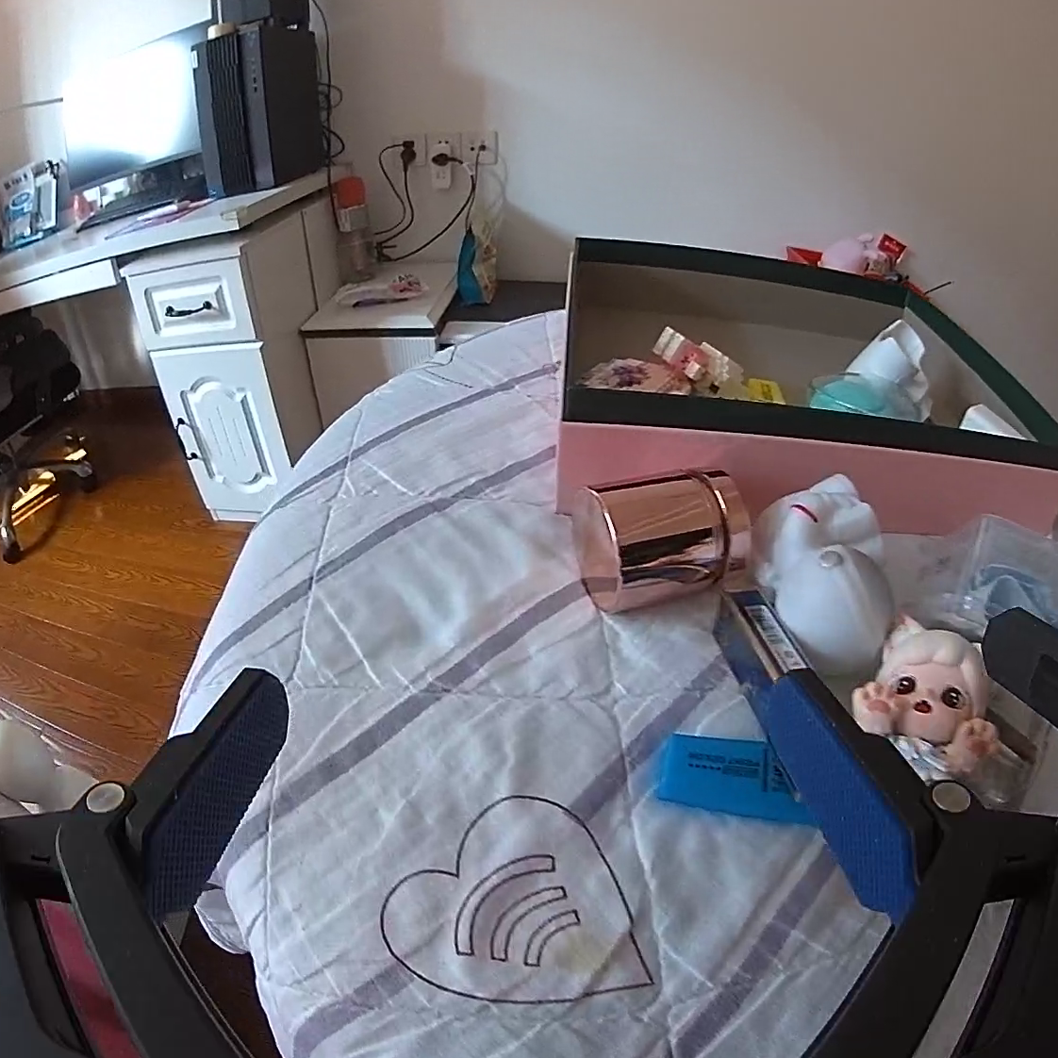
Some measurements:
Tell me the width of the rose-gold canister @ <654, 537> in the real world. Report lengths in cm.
4.2 centimeters

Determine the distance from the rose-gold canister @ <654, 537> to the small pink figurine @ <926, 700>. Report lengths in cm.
10.0 centimeters

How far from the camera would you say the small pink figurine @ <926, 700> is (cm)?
12.6 centimeters

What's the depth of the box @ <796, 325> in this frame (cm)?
40.0 centimeters

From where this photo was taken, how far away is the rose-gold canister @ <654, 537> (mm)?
182 millimeters

